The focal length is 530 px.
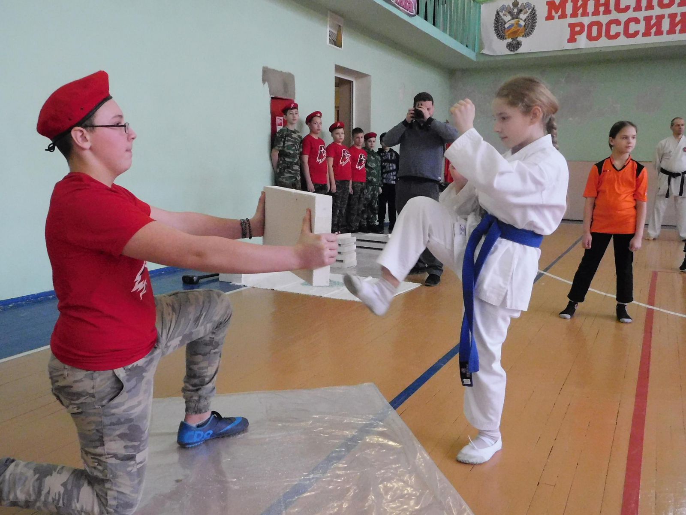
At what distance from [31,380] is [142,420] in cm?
141

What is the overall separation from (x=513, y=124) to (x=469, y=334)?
744 mm

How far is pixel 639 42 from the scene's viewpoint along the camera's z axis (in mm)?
9031

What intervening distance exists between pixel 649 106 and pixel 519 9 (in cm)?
308

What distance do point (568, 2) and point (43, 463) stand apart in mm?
10559

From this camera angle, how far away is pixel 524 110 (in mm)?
1804

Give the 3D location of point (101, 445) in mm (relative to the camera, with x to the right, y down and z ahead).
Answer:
(-632, 492, 1380)

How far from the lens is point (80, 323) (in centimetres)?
135

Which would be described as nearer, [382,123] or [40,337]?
[40,337]

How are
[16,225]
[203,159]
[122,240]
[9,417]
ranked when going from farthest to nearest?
[203,159]
[16,225]
[9,417]
[122,240]

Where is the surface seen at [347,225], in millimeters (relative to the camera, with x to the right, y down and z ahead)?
(59, -464, 7664)

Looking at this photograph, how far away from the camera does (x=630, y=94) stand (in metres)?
10.1

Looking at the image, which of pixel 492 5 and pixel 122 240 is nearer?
pixel 122 240

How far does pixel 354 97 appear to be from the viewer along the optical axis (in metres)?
8.41

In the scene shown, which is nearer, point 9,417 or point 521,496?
point 521,496

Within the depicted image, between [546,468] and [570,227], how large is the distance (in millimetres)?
8936

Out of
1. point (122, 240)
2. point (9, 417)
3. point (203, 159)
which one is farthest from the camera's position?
point (203, 159)

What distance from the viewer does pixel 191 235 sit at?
128 cm

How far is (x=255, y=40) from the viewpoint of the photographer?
19.0ft

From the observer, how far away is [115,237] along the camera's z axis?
1254 mm

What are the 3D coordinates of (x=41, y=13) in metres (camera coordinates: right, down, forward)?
(-2.11, -1.71, 3.70)

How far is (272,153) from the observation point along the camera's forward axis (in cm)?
616

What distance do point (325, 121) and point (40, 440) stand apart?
19.0 ft
